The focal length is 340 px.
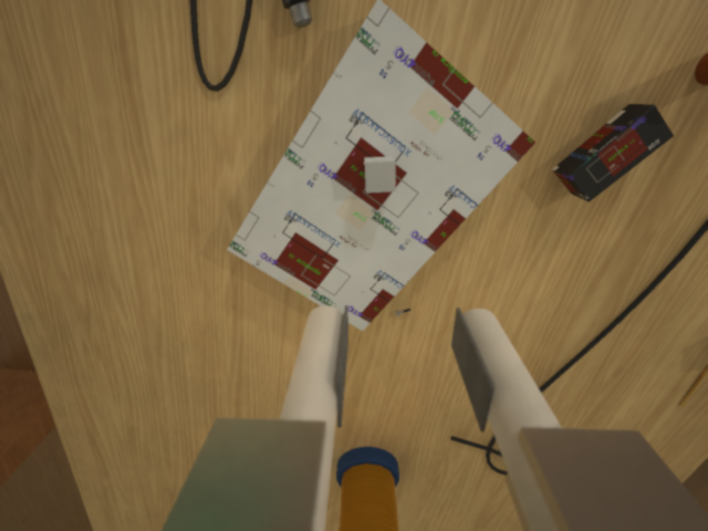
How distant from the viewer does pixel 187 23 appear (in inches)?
10.20

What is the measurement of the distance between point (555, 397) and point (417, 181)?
345 millimetres

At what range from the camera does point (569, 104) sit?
27.9 centimetres

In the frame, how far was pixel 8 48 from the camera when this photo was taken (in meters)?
0.268

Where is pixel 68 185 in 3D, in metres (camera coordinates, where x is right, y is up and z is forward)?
(-0.268, 0.075, 0.317)

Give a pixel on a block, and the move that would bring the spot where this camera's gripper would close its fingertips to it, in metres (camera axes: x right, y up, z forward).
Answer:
[379, 174], offset (0.004, 0.088, 0.143)

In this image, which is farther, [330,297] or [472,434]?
[472,434]

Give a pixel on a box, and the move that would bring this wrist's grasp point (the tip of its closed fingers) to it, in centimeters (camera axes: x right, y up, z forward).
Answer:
[613,151], offset (19.0, 11.0, 15.8)

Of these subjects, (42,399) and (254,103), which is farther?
(42,399)

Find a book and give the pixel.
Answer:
(324,173)

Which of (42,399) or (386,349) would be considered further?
(42,399)

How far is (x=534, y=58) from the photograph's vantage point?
0.265 m

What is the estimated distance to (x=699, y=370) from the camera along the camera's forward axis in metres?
0.403

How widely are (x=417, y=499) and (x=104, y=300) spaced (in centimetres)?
52.3

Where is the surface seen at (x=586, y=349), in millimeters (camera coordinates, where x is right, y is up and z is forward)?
(266, -95, 386)

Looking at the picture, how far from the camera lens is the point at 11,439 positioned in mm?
1279

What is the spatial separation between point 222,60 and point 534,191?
11.44 inches

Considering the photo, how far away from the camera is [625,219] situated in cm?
32.2

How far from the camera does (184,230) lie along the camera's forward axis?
335 mm

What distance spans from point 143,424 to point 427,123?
517mm
